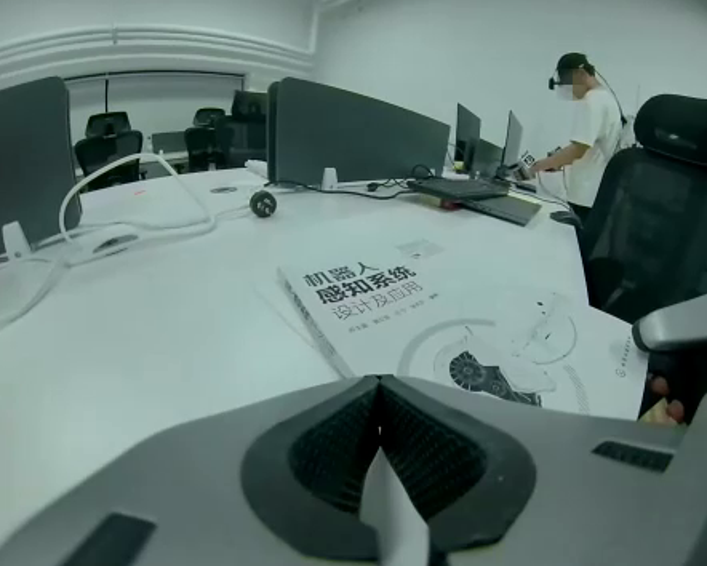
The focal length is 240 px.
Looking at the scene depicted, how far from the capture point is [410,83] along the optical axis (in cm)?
200.8

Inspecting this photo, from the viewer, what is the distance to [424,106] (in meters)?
2.02

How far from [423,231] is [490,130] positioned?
2161mm

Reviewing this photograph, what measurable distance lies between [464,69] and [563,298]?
2.58 meters

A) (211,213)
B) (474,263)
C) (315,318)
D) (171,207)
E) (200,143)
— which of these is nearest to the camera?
(315,318)

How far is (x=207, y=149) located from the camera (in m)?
2.08

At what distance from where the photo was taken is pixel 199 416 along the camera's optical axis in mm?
110

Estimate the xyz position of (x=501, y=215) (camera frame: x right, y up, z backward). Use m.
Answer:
(0.348, 0.156, -0.492)

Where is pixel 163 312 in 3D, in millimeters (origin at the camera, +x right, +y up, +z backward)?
(-153, -27, -171)

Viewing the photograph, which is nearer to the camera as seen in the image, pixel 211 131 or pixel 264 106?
pixel 264 106

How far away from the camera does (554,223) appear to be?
21.68 inches

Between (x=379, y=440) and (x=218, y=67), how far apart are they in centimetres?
383.7

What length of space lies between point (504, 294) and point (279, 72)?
3.98 m

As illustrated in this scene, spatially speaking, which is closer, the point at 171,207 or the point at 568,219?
the point at 171,207

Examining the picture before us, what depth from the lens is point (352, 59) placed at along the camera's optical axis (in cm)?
230.2

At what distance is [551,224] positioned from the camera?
20.42 inches

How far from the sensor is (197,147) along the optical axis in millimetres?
2005
